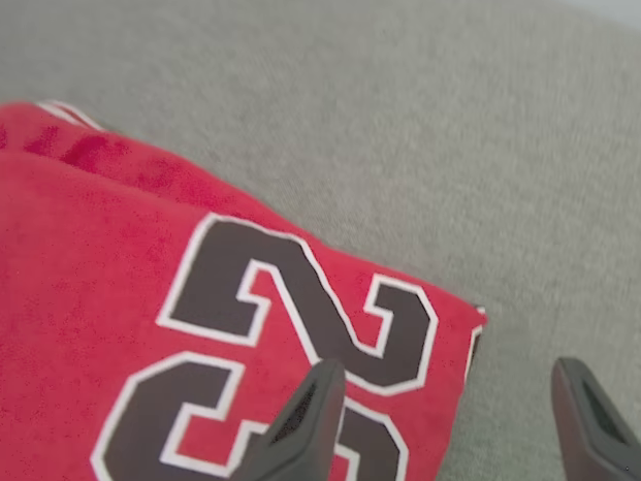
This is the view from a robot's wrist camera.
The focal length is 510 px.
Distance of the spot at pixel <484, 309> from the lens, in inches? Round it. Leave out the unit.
8

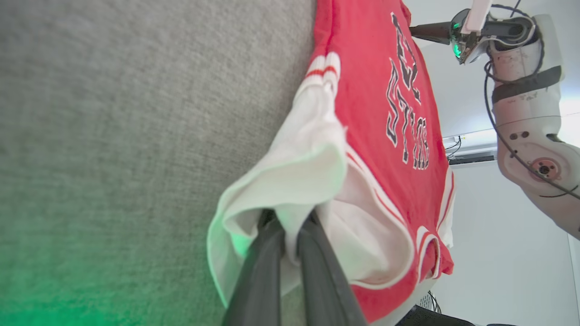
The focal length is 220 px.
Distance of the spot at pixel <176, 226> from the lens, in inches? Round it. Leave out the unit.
3

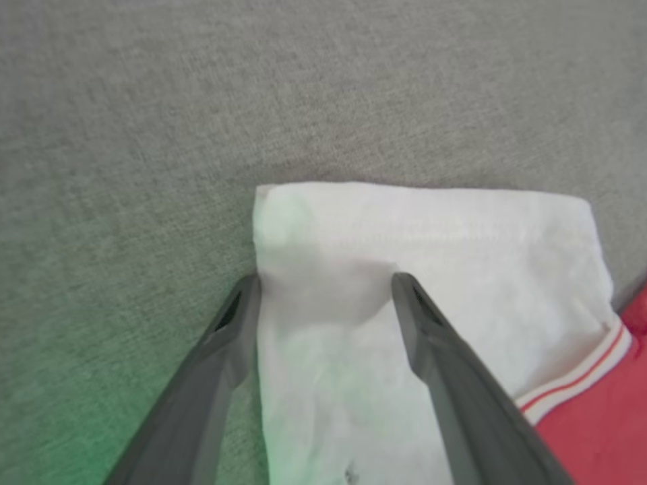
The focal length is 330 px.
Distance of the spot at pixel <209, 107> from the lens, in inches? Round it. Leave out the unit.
4

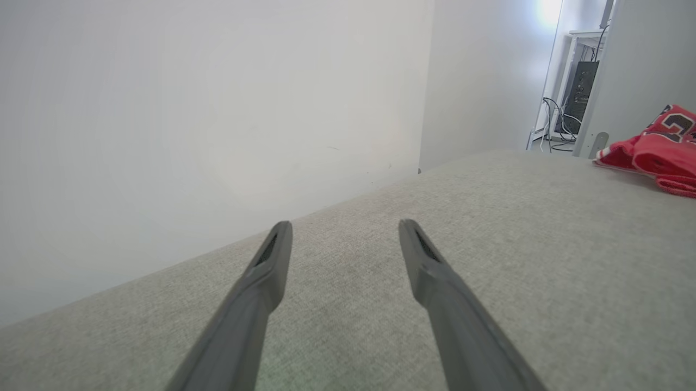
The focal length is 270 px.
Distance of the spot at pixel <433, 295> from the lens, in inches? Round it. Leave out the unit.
3

